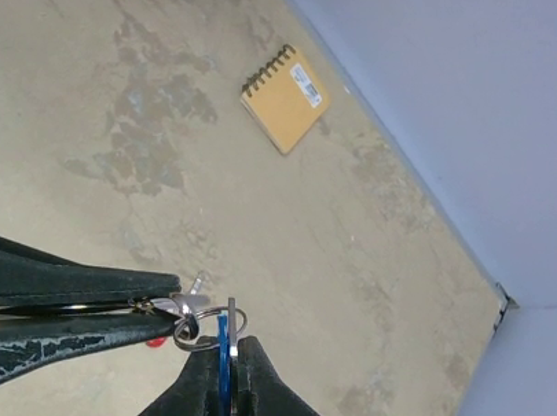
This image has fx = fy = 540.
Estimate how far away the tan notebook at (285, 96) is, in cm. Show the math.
True size ≈ 8.4 cm
Opposite edges: (261, 69), (311, 125)
Size in pixels = √((311 − 261)² + (125 − 69)²) = 75 px
Distance from the camera = focal length × true size ÷ size in pixels = 540 × 8.4 ÷ 75 = 60.5 cm
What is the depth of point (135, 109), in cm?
51.1
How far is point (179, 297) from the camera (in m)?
0.153
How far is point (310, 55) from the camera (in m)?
0.638
